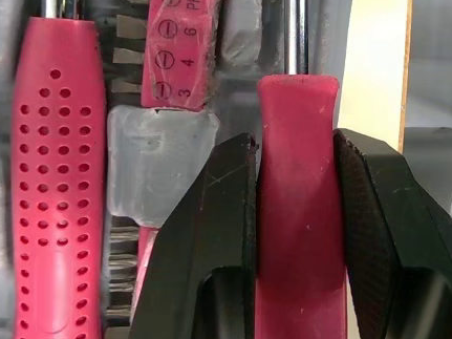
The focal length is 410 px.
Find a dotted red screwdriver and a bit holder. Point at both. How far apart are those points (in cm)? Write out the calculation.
Dotted red screwdriver: pixel (59, 175), depth: about 9.6 cm
Bit holder: pixel (186, 8), depth: about 10.3 cm
Offset in the image plane: about 5.0 cm
Depth offset = 10.3 - 9.6 = 0.7 cm
Distance = sqrt(offset in the image plane^2 + depth offset^2) = sqrt(5.0^2 + 0.7^2) = 5.0 cm
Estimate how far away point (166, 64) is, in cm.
10.3
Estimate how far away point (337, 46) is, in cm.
10.9
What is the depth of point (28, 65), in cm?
9.4
